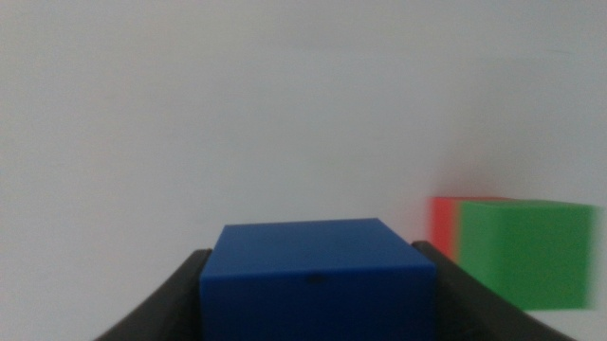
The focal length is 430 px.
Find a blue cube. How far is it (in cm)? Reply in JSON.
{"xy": [308, 279], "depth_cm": 9.7}
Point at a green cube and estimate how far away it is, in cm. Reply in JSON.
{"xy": [525, 237], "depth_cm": 19.8}
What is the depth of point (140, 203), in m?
0.300
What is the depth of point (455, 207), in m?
0.252
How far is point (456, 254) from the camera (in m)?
0.247
